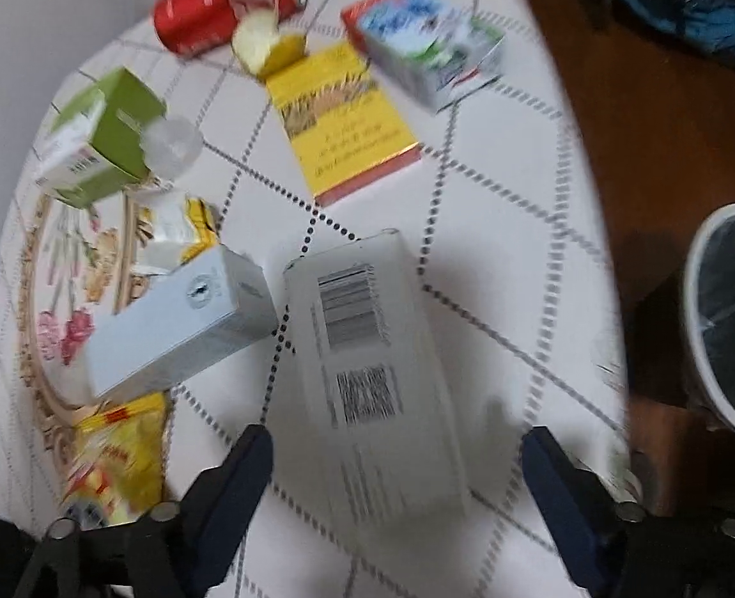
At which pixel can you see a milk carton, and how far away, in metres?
[424,43], 0.159 metres

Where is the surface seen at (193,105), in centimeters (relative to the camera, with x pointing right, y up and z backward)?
(-12.5, 14.0, -24.0)

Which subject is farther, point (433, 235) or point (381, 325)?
point (433, 235)

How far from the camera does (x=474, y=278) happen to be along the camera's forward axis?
15.9cm

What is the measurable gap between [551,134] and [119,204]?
0.899ft

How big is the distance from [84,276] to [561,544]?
0.308 m

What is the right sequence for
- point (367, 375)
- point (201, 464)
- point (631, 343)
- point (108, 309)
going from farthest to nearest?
point (631, 343) > point (108, 309) > point (201, 464) > point (367, 375)

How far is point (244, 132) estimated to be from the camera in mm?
216

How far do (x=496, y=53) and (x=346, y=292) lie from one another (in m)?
0.144

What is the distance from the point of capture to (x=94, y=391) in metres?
0.162

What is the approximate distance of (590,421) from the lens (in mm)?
133

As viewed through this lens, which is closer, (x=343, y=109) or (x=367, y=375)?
(x=367, y=375)

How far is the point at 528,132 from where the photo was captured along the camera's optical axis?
0.168 meters

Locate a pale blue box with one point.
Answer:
[175, 327]

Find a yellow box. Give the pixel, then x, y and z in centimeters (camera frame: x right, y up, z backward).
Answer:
[342,122], at (-1.3, 8.7, -18.2)

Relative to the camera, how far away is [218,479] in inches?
3.28

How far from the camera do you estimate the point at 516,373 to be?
146mm

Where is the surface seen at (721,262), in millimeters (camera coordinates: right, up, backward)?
(441, 57, -347)

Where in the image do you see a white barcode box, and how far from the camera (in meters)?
(374, 365), 0.127 meters

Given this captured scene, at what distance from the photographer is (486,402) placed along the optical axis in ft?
0.480

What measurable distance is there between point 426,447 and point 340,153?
0.134 metres
